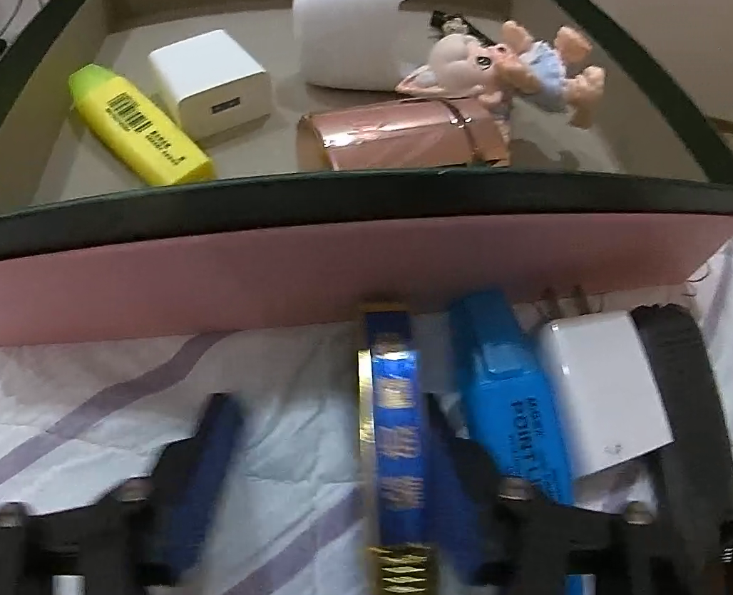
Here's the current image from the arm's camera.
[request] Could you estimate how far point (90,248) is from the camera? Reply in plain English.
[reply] About 8.5 centimeters.
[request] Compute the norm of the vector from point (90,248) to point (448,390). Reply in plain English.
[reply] 10.3 centimeters or so.
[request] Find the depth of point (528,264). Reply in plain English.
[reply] Approximately 12.3 centimeters.
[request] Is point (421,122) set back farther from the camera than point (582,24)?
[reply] no
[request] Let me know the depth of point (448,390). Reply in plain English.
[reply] Roughly 12.7 centimeters from the viewpoint.
